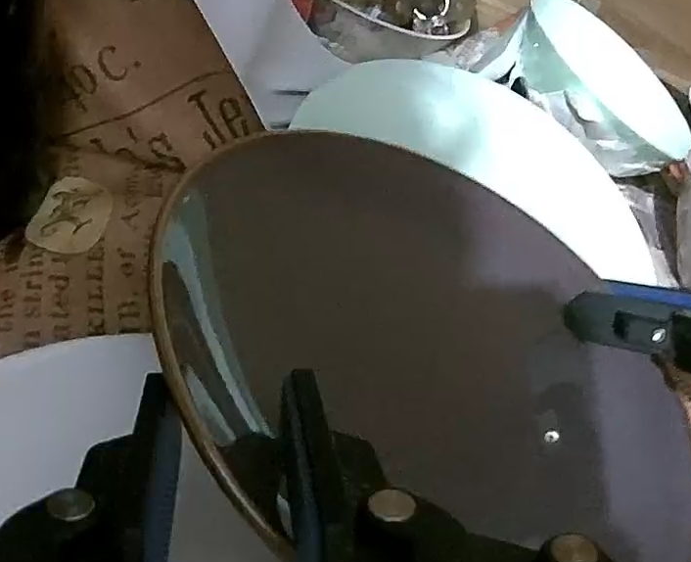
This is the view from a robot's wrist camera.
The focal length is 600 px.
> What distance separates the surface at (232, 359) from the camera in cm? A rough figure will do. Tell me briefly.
Looks like 13 cm.
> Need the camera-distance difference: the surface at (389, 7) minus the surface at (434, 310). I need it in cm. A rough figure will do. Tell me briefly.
The surface at (389, 7) sits 8 cm further back.
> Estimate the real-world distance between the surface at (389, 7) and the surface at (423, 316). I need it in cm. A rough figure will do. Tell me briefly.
They're about 17 cm apart.
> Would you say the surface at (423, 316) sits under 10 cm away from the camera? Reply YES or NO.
NO.
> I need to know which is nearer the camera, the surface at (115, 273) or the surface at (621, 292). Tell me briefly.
The surface at (115, 273) is nearer.
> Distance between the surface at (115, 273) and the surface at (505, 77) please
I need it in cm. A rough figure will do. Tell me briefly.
Somewhere around 27 cm.
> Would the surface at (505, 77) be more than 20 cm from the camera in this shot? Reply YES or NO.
YES.
